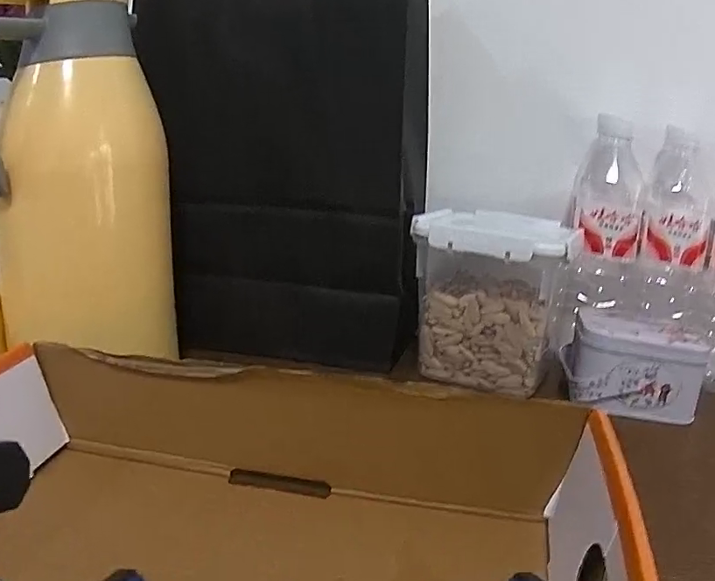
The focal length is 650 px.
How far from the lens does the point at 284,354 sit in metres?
0.547

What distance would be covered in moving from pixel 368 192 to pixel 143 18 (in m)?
0.262

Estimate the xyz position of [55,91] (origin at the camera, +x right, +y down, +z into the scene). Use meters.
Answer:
(-0.204, -0.148, 0.407)

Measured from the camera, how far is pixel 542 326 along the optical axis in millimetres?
469

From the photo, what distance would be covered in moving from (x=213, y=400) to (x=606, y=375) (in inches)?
11.41

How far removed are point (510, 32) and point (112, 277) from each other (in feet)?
1.309

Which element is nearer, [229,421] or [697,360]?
[229,421]

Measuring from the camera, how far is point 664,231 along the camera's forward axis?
0.511 meters

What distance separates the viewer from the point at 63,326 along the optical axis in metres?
0.434

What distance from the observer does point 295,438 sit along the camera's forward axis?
344 mm

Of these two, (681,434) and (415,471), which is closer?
(415,471)

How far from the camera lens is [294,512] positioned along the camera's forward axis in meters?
0.326

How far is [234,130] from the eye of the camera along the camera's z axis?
52.9cm

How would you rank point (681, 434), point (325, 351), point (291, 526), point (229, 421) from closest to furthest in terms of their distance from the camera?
1. point (291, 526)
2. point (229, 421)
3. point (681, 434)
4. point (325, 351)

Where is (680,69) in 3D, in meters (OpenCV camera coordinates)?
(0.288, -0.213, 0.518)

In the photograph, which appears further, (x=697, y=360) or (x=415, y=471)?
(x=697, y=360)

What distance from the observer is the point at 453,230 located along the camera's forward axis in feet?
1.534

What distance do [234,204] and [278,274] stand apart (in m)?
0.071

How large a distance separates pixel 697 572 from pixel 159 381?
0.312 m

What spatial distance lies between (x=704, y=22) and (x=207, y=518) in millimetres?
572

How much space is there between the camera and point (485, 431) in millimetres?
319

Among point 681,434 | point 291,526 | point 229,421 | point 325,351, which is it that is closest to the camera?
point 291,526

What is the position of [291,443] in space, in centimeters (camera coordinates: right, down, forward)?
(-3.6, 8.2, 34.5)
